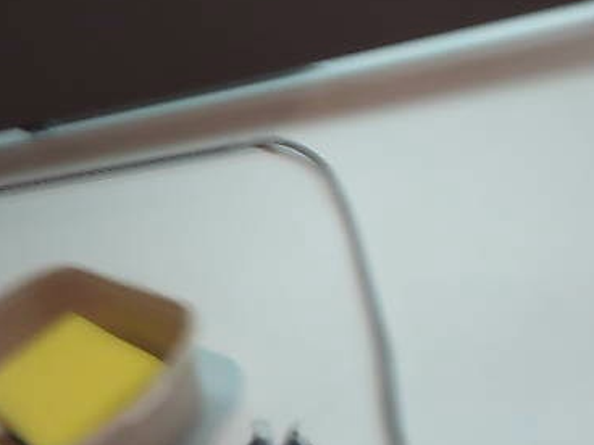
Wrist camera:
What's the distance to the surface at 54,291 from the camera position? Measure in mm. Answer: approx. 481 mm
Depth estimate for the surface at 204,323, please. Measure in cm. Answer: approx. 46.1 cm
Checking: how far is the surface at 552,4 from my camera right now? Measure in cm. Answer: approx. 61.6 cm
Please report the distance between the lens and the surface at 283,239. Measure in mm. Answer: approx. 510 mm
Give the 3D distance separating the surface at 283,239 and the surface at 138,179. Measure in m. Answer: approx. 0.242 m
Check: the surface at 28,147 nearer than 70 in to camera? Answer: yes
